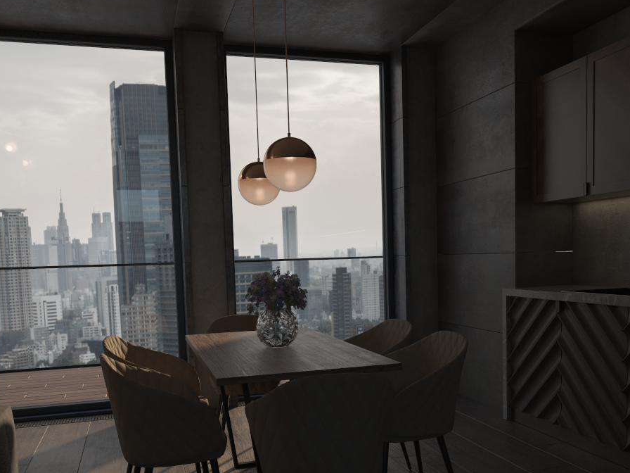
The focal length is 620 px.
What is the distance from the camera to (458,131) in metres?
5.26

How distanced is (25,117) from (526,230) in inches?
153

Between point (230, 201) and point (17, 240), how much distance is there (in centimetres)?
170

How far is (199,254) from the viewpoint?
16.5 ft

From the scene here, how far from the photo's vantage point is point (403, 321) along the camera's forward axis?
3.58 meters

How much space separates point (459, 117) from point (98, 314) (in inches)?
133

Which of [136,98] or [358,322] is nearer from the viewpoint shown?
[136,98]

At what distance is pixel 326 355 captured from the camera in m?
2.80

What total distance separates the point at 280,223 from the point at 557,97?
242 centimetres

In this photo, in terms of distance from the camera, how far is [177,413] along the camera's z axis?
2415mm

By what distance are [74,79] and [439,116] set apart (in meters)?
3.04

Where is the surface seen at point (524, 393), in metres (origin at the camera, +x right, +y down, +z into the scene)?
(1.46, 1.08, 4.20)

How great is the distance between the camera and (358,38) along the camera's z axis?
5.35 m

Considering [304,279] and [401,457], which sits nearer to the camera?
[401,457]

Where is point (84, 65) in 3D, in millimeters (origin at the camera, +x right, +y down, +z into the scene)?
(-1823, -1334, 5100)

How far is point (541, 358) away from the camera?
4.05 metres

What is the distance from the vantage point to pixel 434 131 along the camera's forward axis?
222 inches

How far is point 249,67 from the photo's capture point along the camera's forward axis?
5.47 metres

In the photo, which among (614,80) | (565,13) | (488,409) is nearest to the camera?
(614,80)

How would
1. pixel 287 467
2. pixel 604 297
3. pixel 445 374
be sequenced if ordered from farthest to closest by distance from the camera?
pixel 604 297, pixel 445 374, pixel 287 467

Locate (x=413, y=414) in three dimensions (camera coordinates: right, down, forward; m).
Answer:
(0.43, 0.78, 2.66)

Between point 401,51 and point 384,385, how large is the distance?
4.09 meters
